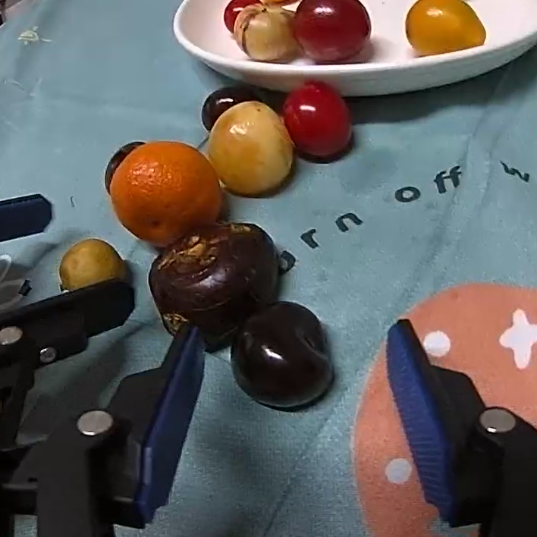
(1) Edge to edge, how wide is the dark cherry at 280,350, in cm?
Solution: approximately 2.8 cm
